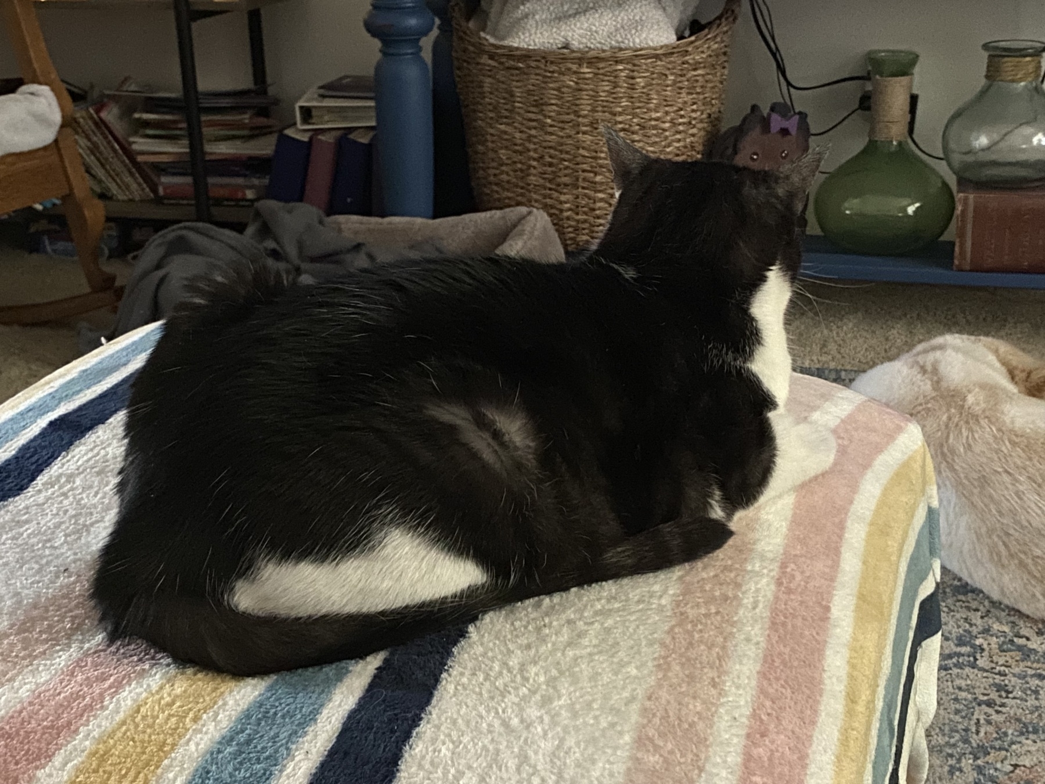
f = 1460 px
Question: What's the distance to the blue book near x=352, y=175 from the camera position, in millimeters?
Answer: Approx. 2550 millimeters.

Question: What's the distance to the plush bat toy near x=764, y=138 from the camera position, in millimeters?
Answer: Approx. 2271 millimeters.

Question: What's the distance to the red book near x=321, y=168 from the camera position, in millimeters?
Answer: Approx. 2570 millimeters.

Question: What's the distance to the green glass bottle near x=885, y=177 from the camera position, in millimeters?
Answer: Approx. 2294 millimeters.

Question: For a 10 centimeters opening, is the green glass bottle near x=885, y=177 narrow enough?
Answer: No.

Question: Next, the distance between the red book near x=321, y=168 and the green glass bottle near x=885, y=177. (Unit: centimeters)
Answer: Approx. 96.5 centimeters.

